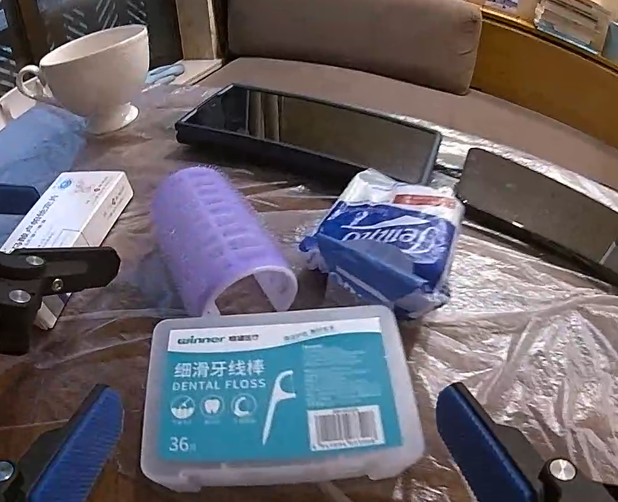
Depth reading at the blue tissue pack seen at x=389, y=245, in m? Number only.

0.14

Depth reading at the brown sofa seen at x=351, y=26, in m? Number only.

1.17

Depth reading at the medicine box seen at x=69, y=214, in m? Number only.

0.16

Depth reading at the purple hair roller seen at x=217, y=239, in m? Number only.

0.13

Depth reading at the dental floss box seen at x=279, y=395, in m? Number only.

0.10

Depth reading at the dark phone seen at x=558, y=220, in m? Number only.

0.18

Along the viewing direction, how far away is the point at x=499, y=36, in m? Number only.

1.10

